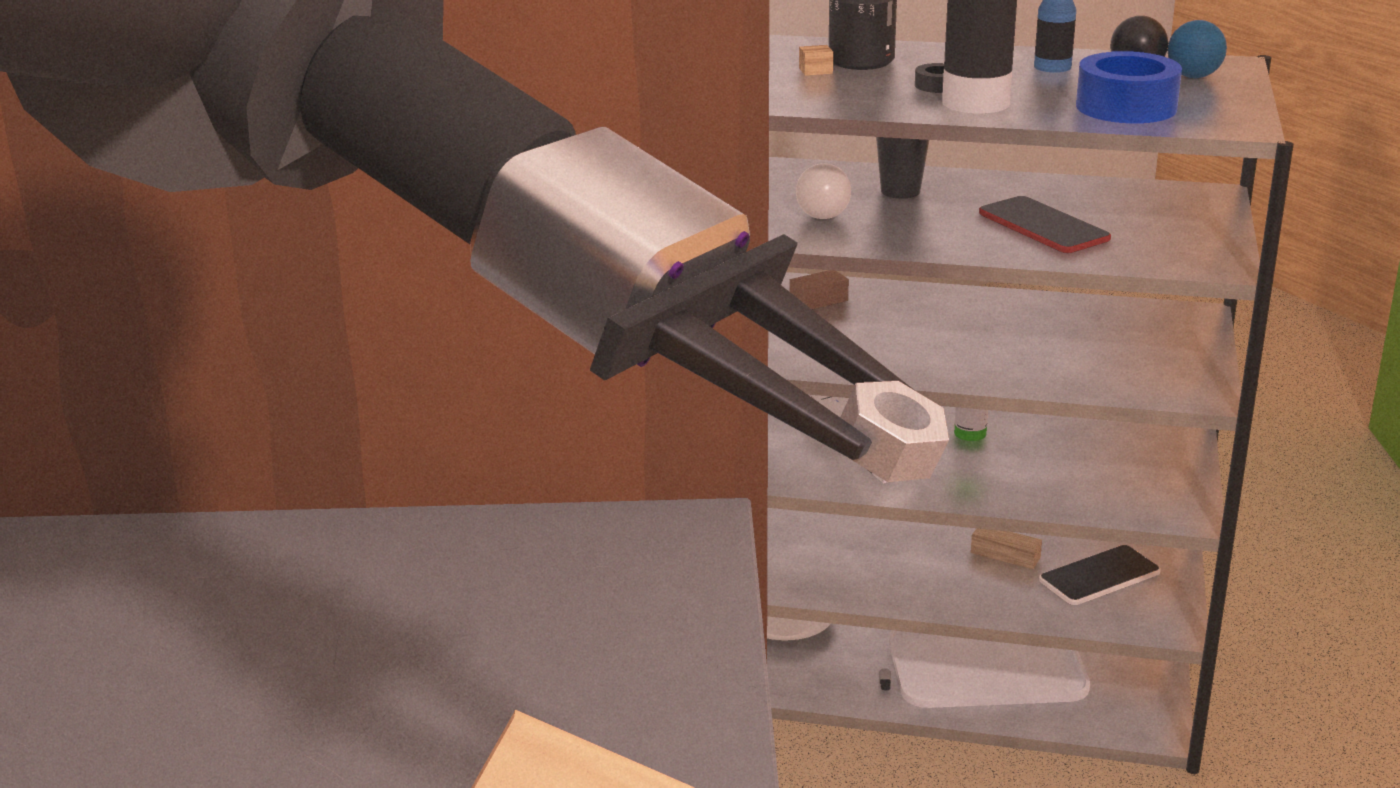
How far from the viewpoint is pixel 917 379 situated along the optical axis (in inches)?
82.07

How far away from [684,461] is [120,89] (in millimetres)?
530

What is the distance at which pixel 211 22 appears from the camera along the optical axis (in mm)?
495

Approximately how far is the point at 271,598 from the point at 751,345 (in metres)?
0.29

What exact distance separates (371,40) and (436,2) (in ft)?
0.16

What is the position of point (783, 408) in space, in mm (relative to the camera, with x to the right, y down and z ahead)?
(22, 4, 458)

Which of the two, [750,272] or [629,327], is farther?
[750,272]

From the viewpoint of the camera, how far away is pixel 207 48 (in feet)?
1.66

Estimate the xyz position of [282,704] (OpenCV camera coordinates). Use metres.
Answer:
(-0.204, 0.152, 0.848)

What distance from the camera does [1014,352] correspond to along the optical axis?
214.5cm

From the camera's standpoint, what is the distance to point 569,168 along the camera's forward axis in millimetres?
487

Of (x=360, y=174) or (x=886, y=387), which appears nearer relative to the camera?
(x=886, y=387)

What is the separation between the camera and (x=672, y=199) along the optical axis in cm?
49.2

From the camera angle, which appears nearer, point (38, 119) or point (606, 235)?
point (606, 235)

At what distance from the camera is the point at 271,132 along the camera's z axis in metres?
0.52

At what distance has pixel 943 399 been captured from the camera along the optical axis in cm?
205.7

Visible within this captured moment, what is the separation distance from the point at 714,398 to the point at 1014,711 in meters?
1.45
